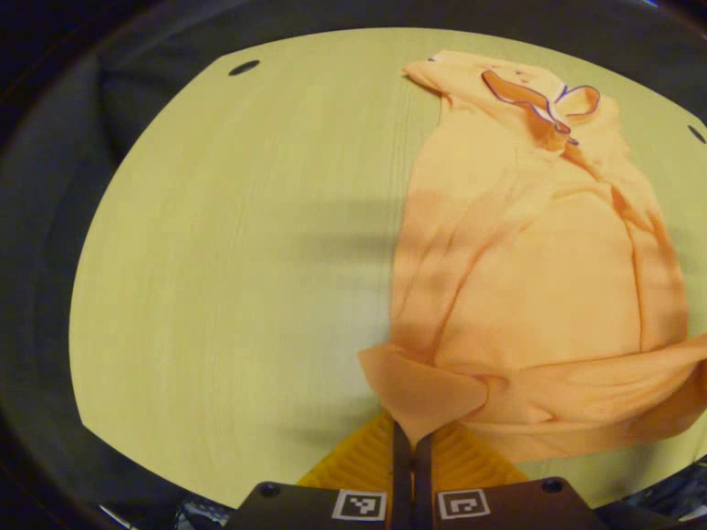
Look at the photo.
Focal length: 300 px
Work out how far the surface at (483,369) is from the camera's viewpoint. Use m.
That's 0.151 m.
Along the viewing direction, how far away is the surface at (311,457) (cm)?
About 16.5 cm.
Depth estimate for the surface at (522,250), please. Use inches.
Around 7.1 in.
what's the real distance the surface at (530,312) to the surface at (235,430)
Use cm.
24.1 cm
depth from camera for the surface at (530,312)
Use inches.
I'd estimate 6.4 in.
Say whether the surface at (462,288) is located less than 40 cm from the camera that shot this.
Yes.
